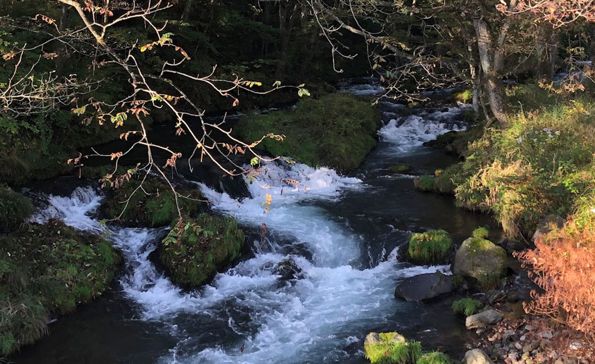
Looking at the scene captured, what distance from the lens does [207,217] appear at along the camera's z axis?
1267cm

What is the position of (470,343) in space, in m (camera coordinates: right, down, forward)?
(2.61, 2.46, 9.03)

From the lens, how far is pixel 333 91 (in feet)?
87.6

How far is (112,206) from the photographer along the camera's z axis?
13.3m

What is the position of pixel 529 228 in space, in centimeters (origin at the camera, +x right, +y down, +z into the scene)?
(487, 99, 1265)

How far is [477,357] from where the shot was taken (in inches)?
322

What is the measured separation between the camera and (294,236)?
1327 cm

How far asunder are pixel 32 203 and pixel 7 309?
3465mm

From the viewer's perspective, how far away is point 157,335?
9.81 meters

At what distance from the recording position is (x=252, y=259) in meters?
12.4

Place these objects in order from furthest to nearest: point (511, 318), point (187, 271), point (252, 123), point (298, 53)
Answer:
point (298, 53) > point (252, 123) > point (187, 271) > point (511, 318)

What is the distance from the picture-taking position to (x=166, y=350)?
938 cm

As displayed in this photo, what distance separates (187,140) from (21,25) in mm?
5946

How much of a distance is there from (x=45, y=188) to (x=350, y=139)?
1029 centimetres

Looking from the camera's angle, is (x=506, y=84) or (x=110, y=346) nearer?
(x=110, y=346)

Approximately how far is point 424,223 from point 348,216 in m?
1.83

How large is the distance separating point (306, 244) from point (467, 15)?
346 inches

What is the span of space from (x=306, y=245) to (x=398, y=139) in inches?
430

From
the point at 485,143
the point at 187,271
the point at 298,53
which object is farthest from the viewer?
the point at 298,53

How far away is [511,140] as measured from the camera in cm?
1478

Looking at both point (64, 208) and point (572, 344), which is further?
point (64, 208)

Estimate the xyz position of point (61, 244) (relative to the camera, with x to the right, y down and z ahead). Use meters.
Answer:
(-4.44, 1.17, 11.14)

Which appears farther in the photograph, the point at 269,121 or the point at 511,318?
the point at 269,121
